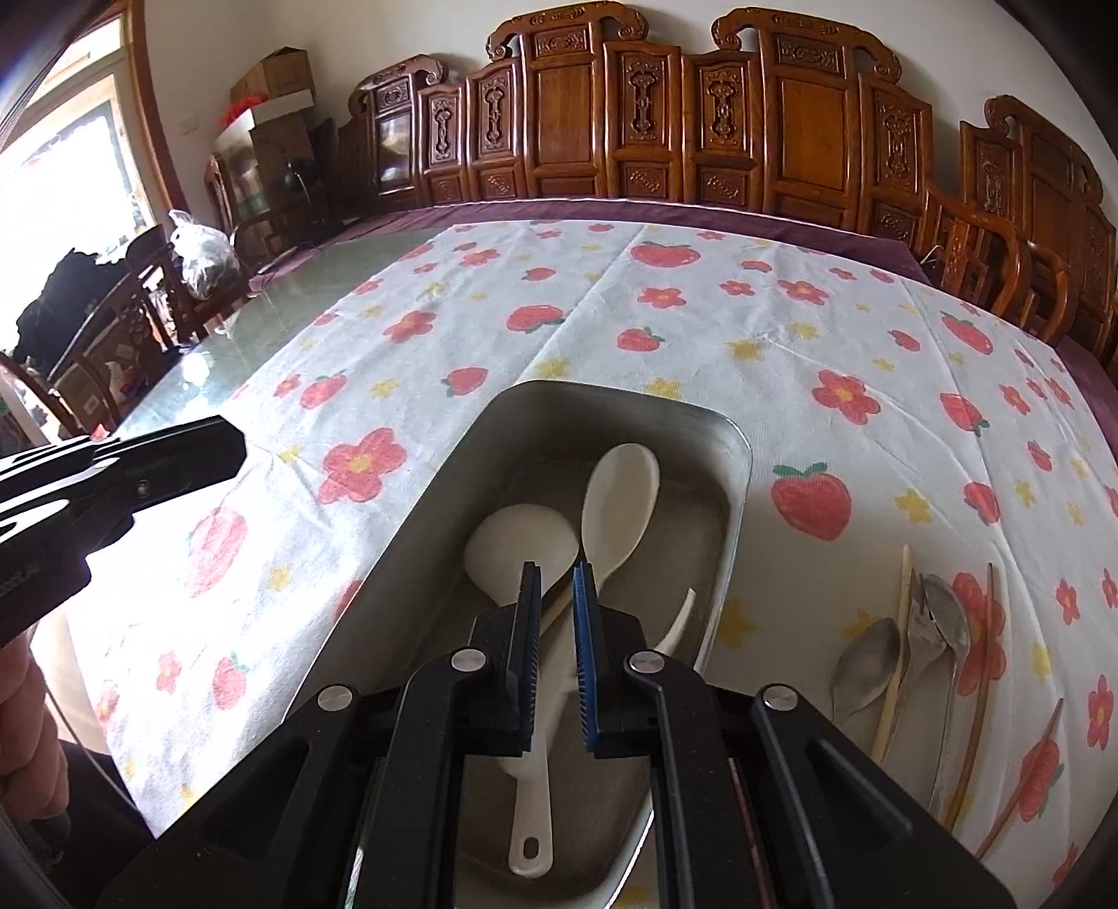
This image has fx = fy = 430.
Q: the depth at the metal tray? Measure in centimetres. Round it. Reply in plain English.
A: Estimated at 23 cm.
